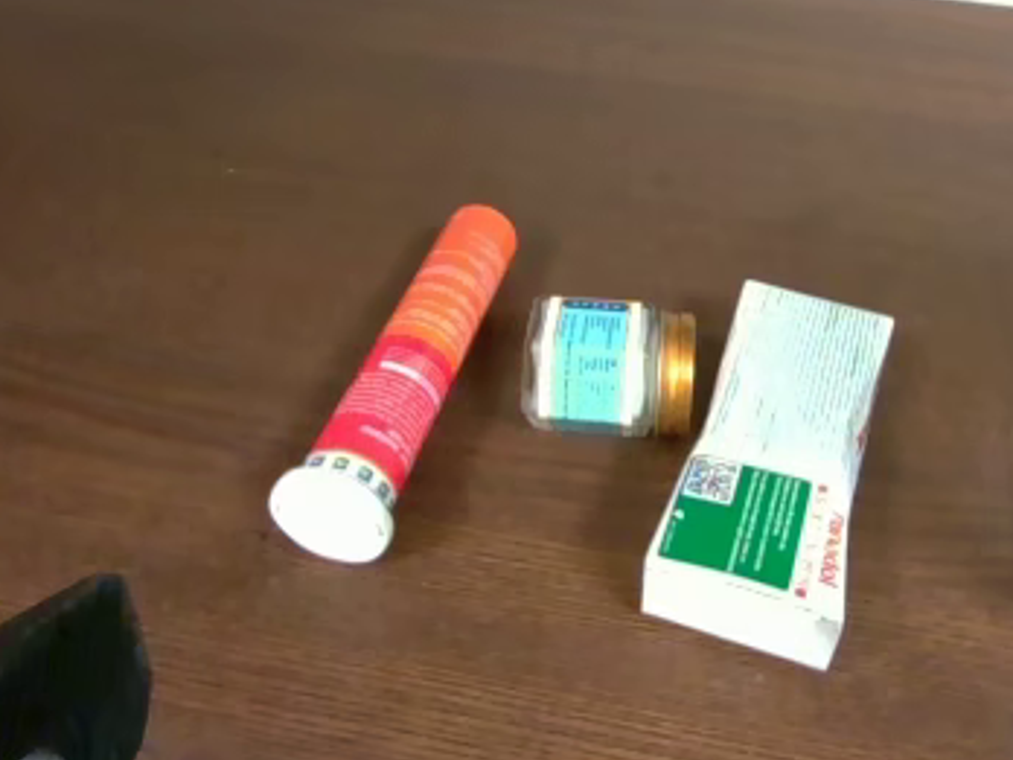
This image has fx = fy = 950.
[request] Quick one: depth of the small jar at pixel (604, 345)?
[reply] Estimated at 28.4 cm.
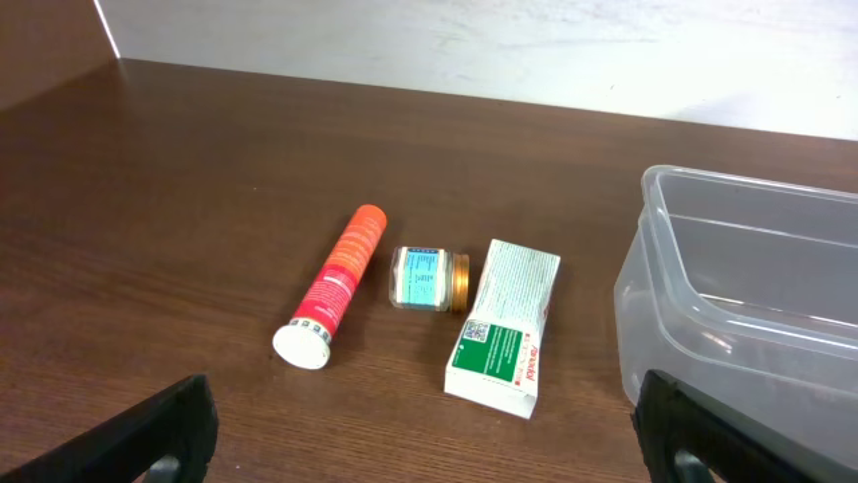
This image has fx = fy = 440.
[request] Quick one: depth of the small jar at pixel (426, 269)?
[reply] Estimated at 28.4 cm.
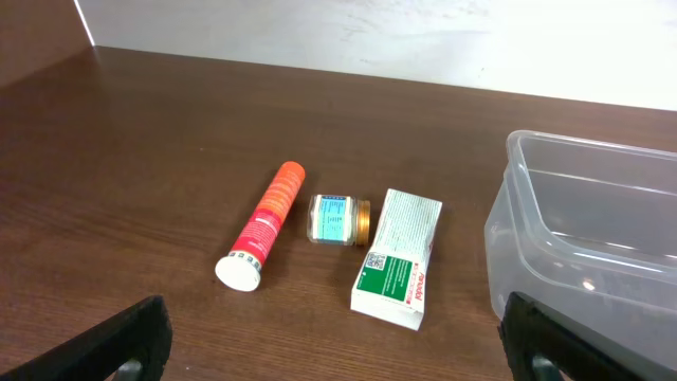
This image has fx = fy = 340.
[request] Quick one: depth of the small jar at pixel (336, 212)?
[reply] Estimated at 28.4 cm.
